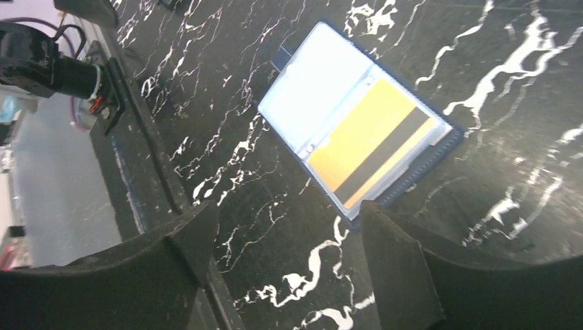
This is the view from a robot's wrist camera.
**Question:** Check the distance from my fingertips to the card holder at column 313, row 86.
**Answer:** approx 5.2 inches

